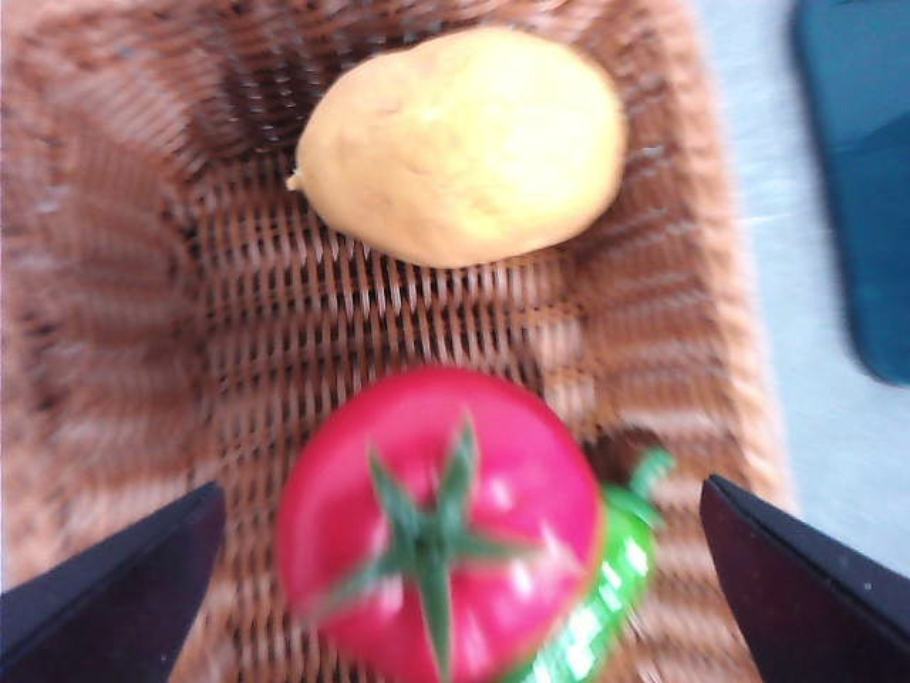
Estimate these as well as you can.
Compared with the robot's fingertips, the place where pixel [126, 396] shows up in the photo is higher.
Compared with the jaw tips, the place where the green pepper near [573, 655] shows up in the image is lower.
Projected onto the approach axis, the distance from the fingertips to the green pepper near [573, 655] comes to 3.9cm.
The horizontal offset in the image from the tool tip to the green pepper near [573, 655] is 3.0cm to the right.
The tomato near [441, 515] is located 2.1cm from the end effector's fingertips.
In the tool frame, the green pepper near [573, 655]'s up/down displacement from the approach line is 8.0cm down.
